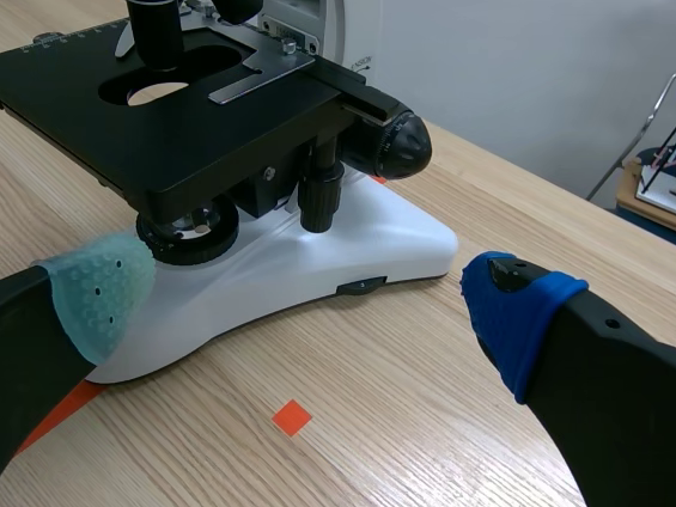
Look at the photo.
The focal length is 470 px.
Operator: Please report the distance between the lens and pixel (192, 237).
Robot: 11.7 in
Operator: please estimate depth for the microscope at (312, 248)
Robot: 13.3 in
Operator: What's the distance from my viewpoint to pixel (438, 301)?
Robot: 15.5 in
